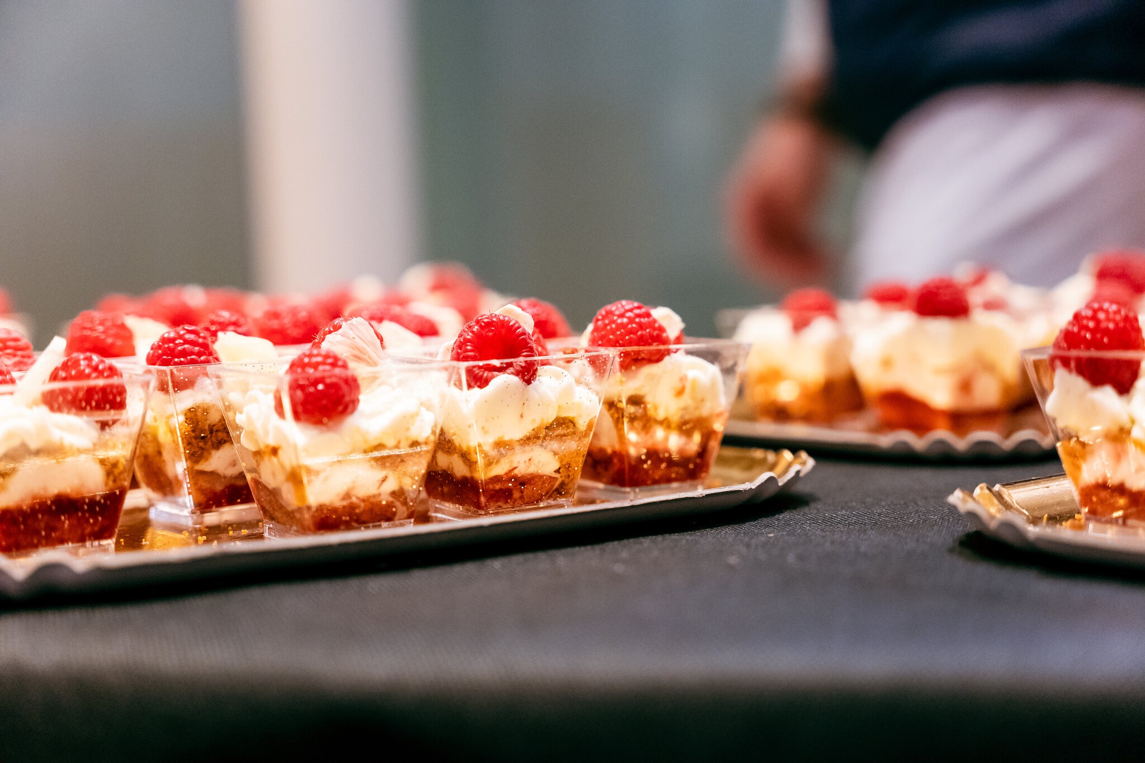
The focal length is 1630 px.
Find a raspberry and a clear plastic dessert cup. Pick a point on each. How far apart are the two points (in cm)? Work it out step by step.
Raspberry: pixel (495, 348), depth ≈ 43.6 cm
Clear plastic dessert cup: pixel (337, 449), depth ≈ 42.0 cm
Gap in the image plane ≈ 4.8 cm
Depth gap = 43.6 − 42.0 = 1.6 cm
Distance = √(gap in the image plane² + depth gap²) = √(4.8² + 1.6²) = 5.1 cm
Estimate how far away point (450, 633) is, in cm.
37.0
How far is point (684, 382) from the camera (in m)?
0.475
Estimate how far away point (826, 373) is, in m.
0.607
